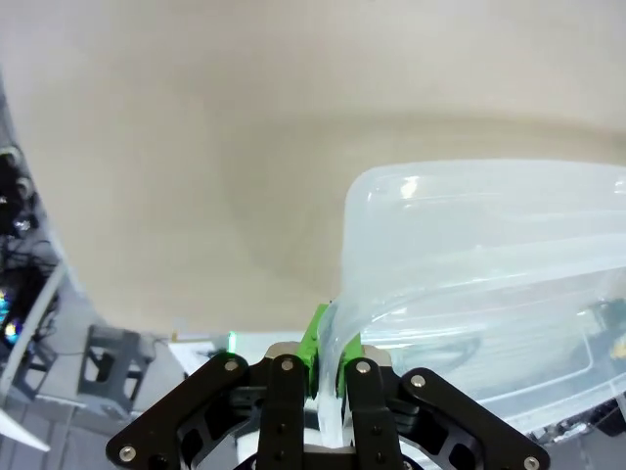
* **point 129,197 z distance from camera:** 21.7 centimeters.
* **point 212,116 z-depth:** 18.6 centimeters.
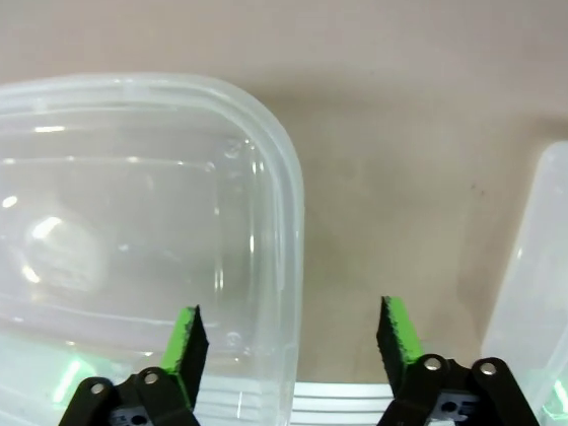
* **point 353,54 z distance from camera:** 17.6 centimeters.
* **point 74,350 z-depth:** 25.3 centimeters.
